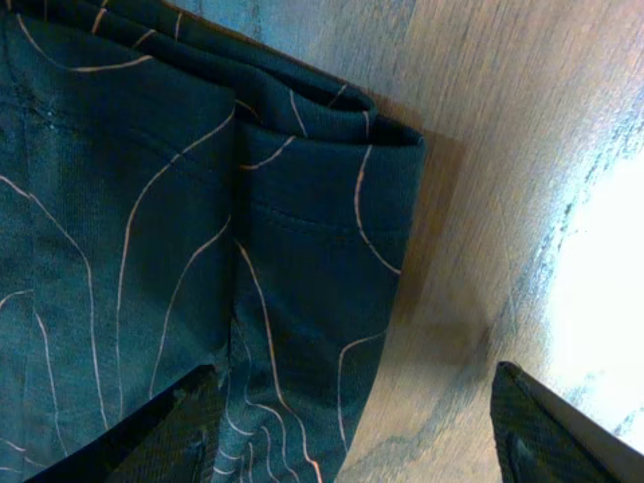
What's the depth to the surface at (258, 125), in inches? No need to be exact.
4
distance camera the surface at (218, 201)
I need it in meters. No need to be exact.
0.10
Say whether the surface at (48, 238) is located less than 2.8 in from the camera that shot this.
no
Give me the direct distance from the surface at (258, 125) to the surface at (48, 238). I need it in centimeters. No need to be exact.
7
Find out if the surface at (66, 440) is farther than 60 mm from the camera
yes
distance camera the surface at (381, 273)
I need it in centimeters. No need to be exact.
9
